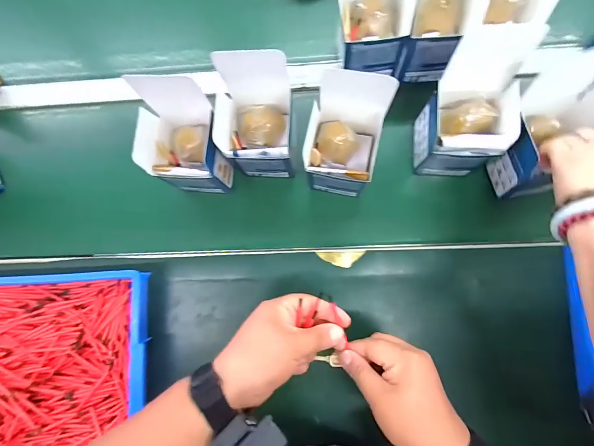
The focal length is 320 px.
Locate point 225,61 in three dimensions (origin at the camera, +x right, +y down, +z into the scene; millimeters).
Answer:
(-79, -178, 356)

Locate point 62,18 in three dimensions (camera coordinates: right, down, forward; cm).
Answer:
(-56.1, -48.9, 77.2)

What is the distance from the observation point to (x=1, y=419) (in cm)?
44.7

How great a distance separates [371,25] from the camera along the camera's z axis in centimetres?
43.7

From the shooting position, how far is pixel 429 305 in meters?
0.475

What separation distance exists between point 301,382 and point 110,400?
0.272 m

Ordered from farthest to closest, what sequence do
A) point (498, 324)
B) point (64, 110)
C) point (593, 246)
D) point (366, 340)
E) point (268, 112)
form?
1. point (64, 110)
2. point (498, 324)
3. point (268, 112)
4. point (366, 340)
5. point (593, 246)

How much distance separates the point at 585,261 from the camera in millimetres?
277

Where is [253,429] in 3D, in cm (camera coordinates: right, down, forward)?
(-3.6, 17.2, 27.1)

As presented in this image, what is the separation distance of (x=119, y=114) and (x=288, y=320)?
0.496 metres

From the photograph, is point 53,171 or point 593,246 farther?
point 53,171

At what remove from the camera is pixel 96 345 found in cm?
45.4

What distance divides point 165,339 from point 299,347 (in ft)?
0.900

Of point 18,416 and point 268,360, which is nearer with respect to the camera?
point 268,360

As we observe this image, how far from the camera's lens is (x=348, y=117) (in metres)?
0.419

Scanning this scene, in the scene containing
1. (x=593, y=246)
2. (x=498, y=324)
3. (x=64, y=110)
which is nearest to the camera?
(x=593, y=246)

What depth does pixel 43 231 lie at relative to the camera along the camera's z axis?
58.5cm

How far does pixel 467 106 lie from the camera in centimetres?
40.1

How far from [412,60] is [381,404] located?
1.400 ft

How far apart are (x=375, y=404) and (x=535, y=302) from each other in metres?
0.302

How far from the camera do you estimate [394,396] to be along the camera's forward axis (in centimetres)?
30.4

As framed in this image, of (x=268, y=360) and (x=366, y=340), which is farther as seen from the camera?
(x=366, y=340)

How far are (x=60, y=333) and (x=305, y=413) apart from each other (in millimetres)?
365
